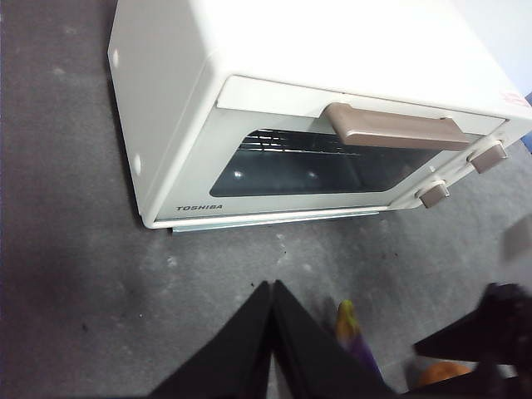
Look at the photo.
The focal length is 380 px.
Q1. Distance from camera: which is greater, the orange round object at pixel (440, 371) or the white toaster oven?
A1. orange round object

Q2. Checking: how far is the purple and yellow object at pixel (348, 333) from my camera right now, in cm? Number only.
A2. 35.4

